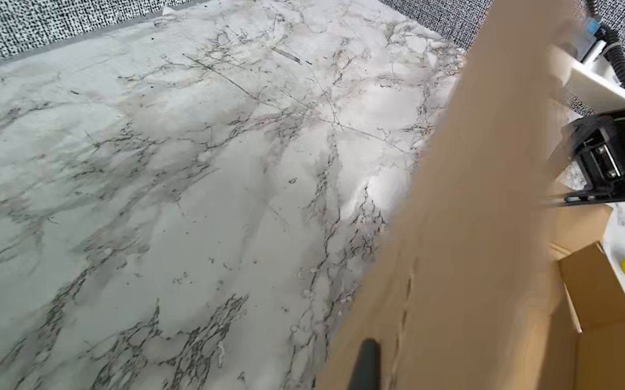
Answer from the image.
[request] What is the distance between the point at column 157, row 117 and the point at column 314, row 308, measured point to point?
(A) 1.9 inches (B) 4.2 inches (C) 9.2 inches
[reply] C
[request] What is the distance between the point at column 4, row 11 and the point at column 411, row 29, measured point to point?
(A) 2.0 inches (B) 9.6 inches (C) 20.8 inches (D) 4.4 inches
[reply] C
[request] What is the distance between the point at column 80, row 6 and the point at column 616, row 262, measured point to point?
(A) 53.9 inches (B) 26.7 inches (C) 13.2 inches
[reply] B
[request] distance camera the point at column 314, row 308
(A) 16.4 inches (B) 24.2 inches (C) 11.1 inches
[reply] C
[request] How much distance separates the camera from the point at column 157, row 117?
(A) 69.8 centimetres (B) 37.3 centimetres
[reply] B
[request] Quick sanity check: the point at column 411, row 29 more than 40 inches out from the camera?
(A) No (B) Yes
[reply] A
